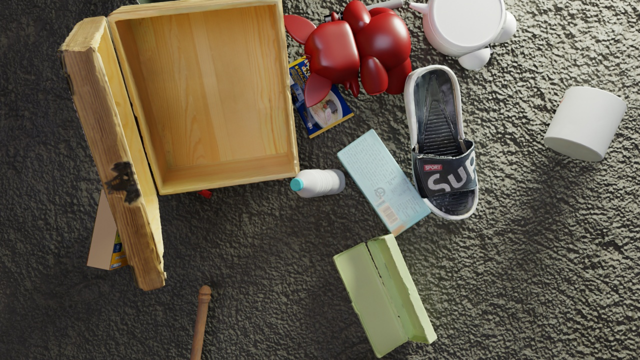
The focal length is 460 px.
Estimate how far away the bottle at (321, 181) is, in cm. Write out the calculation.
Opposite edges: (289, 184), (345, 182)
Real size across the line of sight ≈ 9.0 cm
Size in pixels = √((345 - 289)² + (184 - 182)²) = 56 px
Distance = focal length · real size / size in pixels = 460 · 9.0 / 56 = 73.9 cm
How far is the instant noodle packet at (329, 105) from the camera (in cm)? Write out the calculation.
Opposite edges: (297, 59), (333, 126)
Real size across the line of sight ≈ 13.4 cm
Size in pixels = √((333 - 297)² + (126 - 59)²) = 76 px
Distance = focal length · real size / size in pixels = 460 · 13.4 / 76 = 81.1 cm
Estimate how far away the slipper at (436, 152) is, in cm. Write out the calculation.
Opposite edges: (432, 65), (450, 219)
Real size across the line of sight ≈ 25.4 cm
Size in pixels = √((450 - 432)² + (219 - 65)²) = 155 px
Distance = focal length · real size / size in pixels = 460 · 25.4 / 155 = 75.4 cm
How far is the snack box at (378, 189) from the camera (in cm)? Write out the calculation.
Opposite edges: (354, 141), (412, 225)
Real size across the line of sight ≈ 17.4 cm
Size in pixels = √((412 - 354)² + (225 - 141)²) = 102 px
Distance = focal length · real size / size in pixels = 460 · 17.4 / 102 = 78.5 cm
